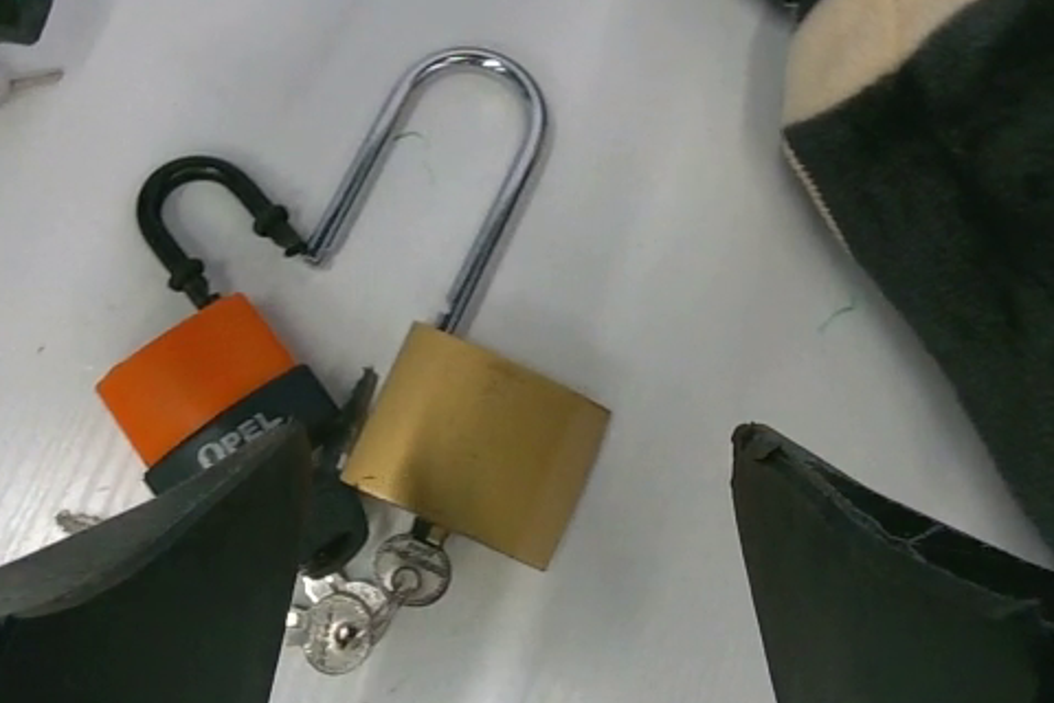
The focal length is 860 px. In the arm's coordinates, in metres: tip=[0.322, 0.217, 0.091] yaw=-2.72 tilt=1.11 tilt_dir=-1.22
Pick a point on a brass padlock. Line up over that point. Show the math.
Brass padlock: pixel (475, 440)
Where the gripper would land: (483, 466)
Gap right in the image: about -0.003 m
Gap up in the image: about 0.007 m
Image right, in the arm's axes = (cos(yaw), sin(yaw)) = (cos(-2.72), sin(-2.72)) = (-0.912, -0.409)
Image up, in the arm's axes = (-sin(yaw), cos(yaw)) = (0.409, -0.912)
Move = gap right * image right + gap up * image up = -0.003 * (-0.912, -0.409) + 0.007 * (0.409, -0.912) = (0.006, -0.005) m
Target = tip + move = (0.322, 0.217) + (0.006, -0.005) = (0.328, 0.212) m
Distance to move = sqrt(0.006^2 + (-0.005)^2) = 0.008 m
Lined up before the move (within 0.02 m)? 0.008 < 0.02, so yes
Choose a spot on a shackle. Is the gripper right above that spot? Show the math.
Shackle: pixel (475, 60)
Where the gripper would land: (483, 466)
Gap right in the image: about -0.004 m
Gap up in the image: about 0.117 m
Image right, in the arm's axes = (cos(yaw), sin(yaw)) = (cos(-2.72), sin(-2.72)) = (-0.912, -0.409)
Image up, in the arm's axes = (-sin(yaw), cos(yaw)) = (0.409, -0.912)
Move = gap right * image right + gap up * image up = -0.004 * (-0.912, -0.409) + 0.117 * (0.409, -0.912) = (0.052, -0.105) m
Target = tip + move = (0.322, 0.217) + (0.052, -0.105) = (0.374, 0.112) m
Distance to move = sqrt(0.052^2 + (-0.105)^2) = 0.117 m
Lined up (within 0.02 m)? 0.117 >= 0.02, so no
